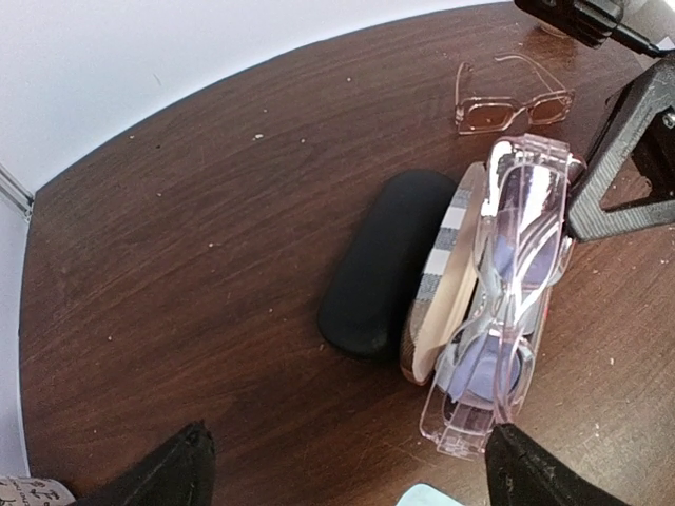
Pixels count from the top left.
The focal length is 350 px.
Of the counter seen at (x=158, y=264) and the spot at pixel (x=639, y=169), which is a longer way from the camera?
counter seen at (x=158, y=264)
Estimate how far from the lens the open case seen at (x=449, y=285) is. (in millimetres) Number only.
192
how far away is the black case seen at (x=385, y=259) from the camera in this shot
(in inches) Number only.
9.4
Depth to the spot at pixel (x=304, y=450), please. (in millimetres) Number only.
213
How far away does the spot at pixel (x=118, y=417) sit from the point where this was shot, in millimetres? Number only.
234
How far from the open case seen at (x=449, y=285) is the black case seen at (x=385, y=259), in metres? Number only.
0.057
